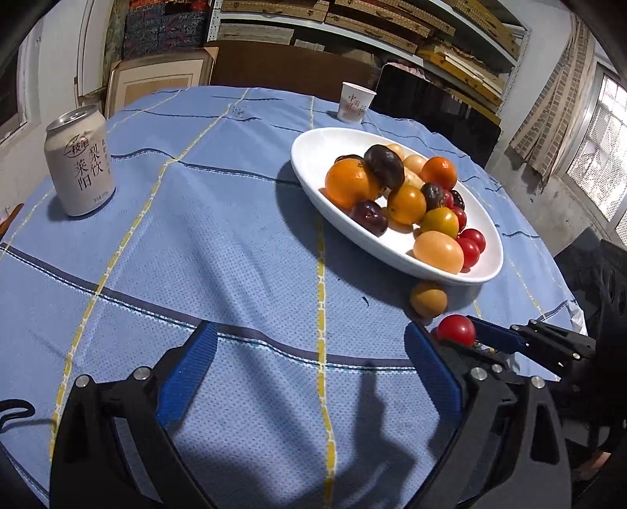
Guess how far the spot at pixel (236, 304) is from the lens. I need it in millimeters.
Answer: approx. 127mm
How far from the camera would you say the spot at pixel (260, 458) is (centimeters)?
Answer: approx. 8.4cm
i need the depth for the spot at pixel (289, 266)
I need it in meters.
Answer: approx. 0.166m
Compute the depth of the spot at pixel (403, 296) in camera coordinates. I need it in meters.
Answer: approx. 0.173m
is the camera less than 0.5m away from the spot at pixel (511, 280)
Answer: yes
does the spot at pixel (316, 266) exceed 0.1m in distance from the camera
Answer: yes
